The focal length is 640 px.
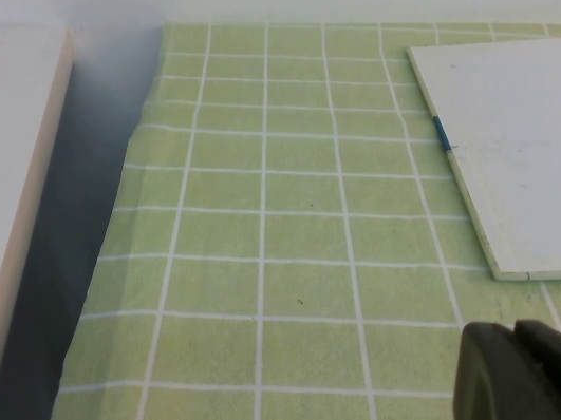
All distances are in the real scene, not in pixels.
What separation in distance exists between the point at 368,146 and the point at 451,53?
15.7 cm

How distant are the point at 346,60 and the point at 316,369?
32.7cm

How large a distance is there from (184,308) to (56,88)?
0.31 metres

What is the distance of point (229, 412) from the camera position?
289 millimetres

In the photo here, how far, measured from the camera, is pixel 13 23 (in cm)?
60.1

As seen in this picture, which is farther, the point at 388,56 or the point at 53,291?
the point at 53,291

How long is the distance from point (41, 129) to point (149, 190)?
141mm

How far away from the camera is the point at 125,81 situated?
64.6cm

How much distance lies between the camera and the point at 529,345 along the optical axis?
100mm

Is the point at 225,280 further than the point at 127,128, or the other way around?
the point at 127,128

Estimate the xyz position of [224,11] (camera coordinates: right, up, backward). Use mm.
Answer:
(-52, 186, -595)

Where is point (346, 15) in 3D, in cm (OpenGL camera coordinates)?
(6.1, 18.2, -59.7)

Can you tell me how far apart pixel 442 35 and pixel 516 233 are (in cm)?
27.6

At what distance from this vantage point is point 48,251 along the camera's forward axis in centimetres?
78.6

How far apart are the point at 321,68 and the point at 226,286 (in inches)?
10.47

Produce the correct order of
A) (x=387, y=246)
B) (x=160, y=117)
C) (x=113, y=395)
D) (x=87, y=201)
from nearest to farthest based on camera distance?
(x=113, y=395), (x=387, y=246), (x=160, y=117), (x=87, y=201)

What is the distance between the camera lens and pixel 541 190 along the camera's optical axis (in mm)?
412

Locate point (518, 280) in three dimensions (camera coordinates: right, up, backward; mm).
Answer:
(131, -39, -359)

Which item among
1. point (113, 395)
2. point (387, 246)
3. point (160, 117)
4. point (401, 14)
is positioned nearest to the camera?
point (113, 395)

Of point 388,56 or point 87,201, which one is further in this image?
point 87,201

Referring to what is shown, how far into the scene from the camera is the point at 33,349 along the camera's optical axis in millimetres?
827

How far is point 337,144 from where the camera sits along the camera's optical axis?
0.46 meters

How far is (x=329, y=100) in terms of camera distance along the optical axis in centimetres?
50.5
